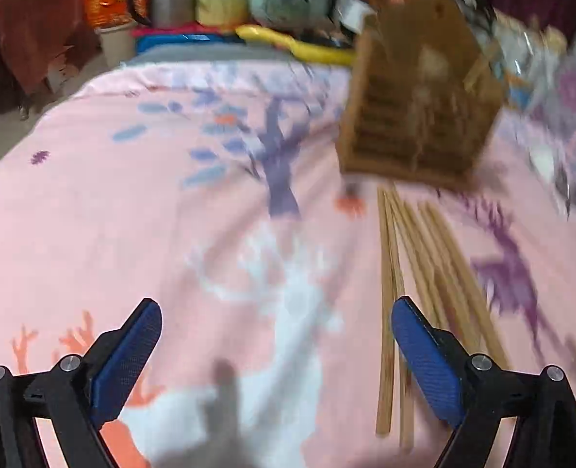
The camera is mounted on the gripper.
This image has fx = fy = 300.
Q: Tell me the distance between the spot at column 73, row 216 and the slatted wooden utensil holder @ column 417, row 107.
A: 0.308 m.
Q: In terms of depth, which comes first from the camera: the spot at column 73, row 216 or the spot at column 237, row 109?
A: The spot at column 73, row 216.
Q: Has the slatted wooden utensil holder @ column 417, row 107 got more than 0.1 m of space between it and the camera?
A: Yes.
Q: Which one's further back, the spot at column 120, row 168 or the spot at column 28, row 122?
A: The spot at column 28, row 122.
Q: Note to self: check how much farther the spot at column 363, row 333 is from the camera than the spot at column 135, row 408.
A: 0.053 m.
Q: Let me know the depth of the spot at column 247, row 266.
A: 0.197 m.
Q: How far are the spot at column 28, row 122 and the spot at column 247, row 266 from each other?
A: 1.719 m.
